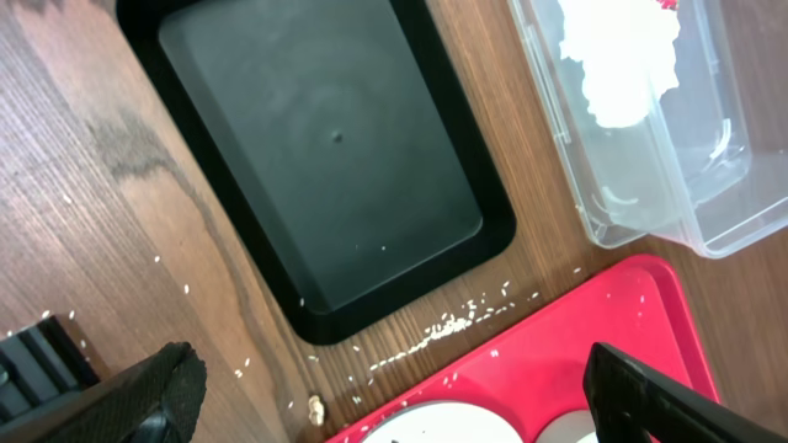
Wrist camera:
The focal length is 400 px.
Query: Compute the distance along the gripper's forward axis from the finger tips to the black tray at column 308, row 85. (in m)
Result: 0.246 m
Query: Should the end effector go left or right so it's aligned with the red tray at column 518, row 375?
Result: right
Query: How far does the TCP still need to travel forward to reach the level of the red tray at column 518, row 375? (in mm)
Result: 202 mm
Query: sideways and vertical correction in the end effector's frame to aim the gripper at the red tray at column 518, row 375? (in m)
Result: right 0.116 m; down 0.221 m
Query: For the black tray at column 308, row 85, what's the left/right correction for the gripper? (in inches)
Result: left 2.6 in
